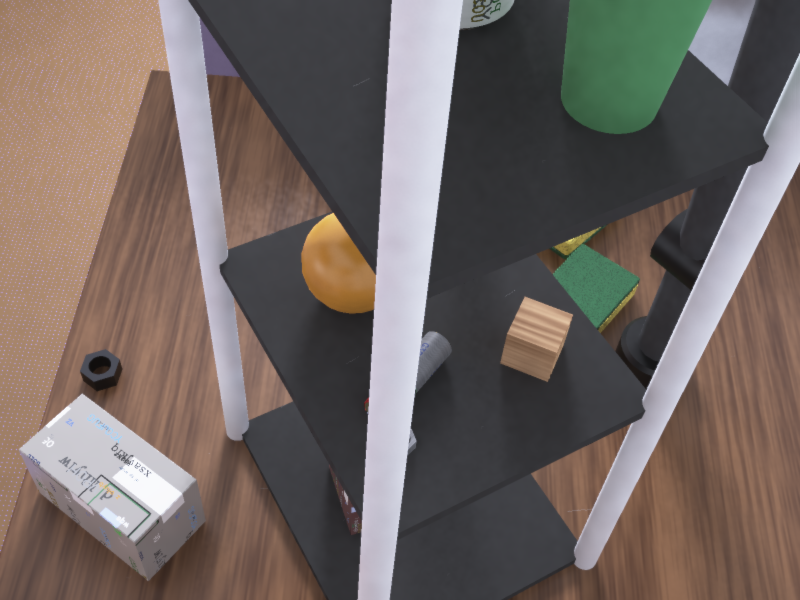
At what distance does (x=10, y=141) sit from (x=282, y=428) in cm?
157.5

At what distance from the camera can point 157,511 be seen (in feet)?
2.605

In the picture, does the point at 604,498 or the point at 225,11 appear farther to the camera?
the point at 604,498

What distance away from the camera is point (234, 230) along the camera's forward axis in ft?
3.532

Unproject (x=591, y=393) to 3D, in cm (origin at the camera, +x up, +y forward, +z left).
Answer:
(-6.2, 67.7, -12.8)

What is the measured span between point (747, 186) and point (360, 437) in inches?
11.13

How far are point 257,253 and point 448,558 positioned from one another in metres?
0.313

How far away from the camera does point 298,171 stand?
3.724ft

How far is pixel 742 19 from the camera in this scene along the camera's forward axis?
1280 mm

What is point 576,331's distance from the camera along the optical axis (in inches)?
27.87

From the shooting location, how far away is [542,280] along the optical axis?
735 millimetres

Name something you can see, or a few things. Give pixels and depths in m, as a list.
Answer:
- nut (98, 362): 0.957 m
- cube (536, 338): 0.660 m

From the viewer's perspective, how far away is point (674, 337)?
61.2cm

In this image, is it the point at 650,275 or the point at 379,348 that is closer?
the point at 379,348

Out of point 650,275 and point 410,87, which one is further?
point 650,275

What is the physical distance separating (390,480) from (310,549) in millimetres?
359

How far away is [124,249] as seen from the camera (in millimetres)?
1052

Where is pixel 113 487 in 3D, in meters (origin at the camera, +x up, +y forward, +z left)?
(-0.148, 0.805, 0.227)
